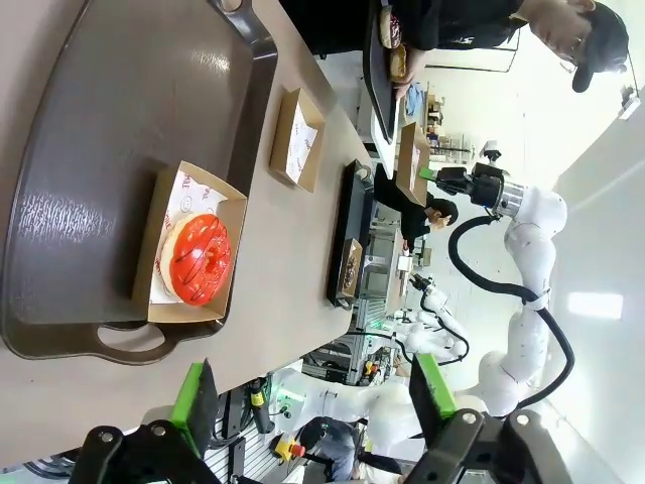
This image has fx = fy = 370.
Depth of the spot at (68, 36) from the viewer? Reply in plain English. It's about 8 in away.
How far off is the spot at (619, 136) from whoever took this picture? Reply in plain English. Looks like 88 in.
Which is more close to camera, the spot at (141, 93) or the spot at (249, 33)? Reply in plain English. Looks like the spot at (141, 93).
